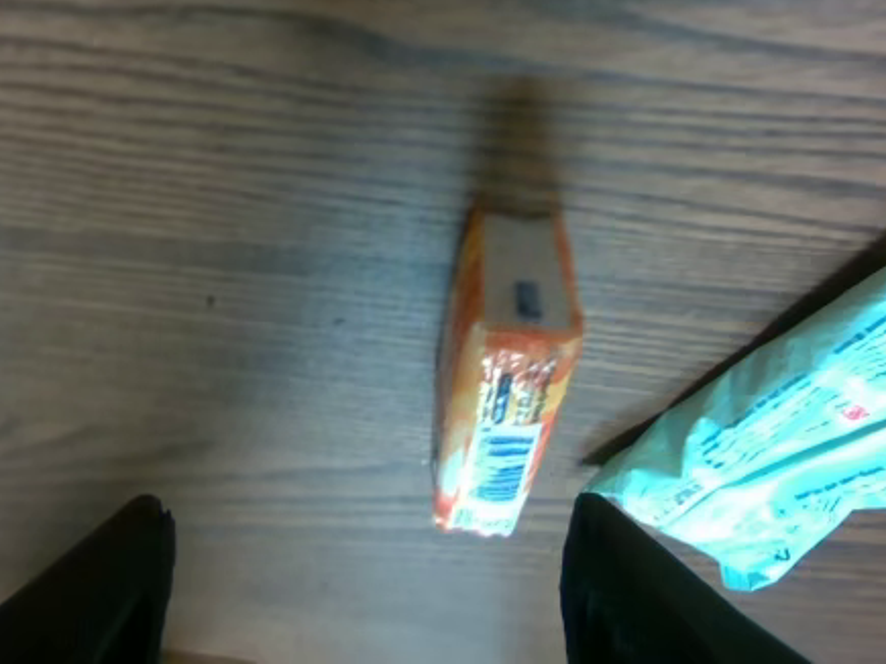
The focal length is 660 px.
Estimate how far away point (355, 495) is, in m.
0.263
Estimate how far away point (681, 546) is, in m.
0.251
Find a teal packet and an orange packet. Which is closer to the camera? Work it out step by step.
Teal packet: at (850, 422), depth ≈ 17.6 cm
Orange packet: at (514, 324), depth ≈ 14.0 cm
Compare the depths: 14.0 < 17.6
Closer to the camera: orange packet
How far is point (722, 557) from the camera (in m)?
0.228
